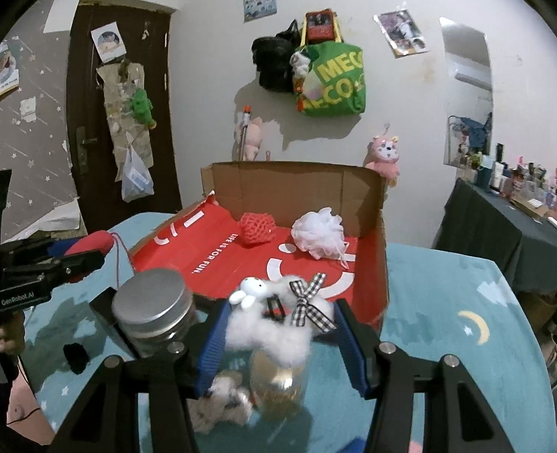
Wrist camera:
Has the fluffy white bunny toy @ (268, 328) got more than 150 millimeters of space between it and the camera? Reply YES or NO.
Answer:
NO
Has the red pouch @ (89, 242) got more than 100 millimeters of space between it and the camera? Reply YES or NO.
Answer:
YES
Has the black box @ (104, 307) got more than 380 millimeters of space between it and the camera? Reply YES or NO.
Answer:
NO
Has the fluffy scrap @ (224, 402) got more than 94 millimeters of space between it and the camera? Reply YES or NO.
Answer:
YES
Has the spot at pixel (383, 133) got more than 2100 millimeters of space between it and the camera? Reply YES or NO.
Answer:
NO
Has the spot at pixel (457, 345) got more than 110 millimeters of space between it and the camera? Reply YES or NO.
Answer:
YES
